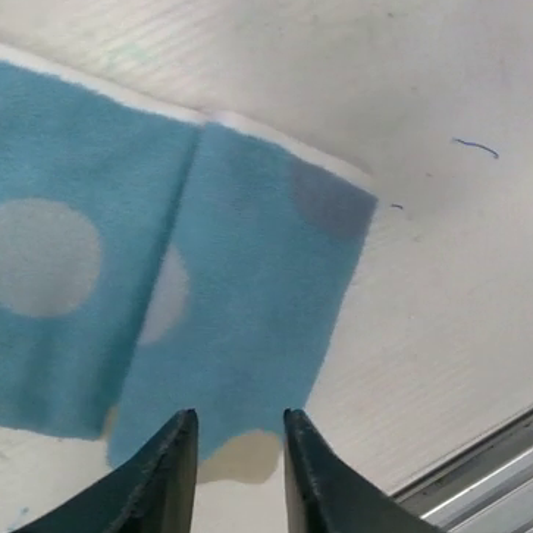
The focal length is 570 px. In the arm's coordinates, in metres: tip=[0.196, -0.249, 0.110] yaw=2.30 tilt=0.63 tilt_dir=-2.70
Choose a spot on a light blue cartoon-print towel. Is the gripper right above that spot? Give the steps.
Light blue cartoon-print towel: pixel (44, 248)
Spot straight below the gripper: (204, 328)
Offset right in the picture ~ -0.060 m
Offset up in the picture ~ 0.033 m
Picture right, in the arm's axes = (cos(yaw), sin(yaw)) = (cos(2.30), sin(2.30)) = (-0.666, 0.746)
Picture up, in the arm's axes = (-sin(yaw), cos(yaw)) = (-0.746, -0.666)
Move = offset right * picture right + offset up * picture up = -0.060 * (-0.666, 0.746) + 0.033 * (-0.746, -0.666) = (0.015, -0.067) m
Target = tip + move = (0.196, -0.249) + (0.015, -0.067) = (0.211, -0.316) m
Distance to move = sqrt(0.015**2 + (-0.067)**2) = 0.069 m
Lined up (within 0.02 m)? 0.069 >= 0.02, so no
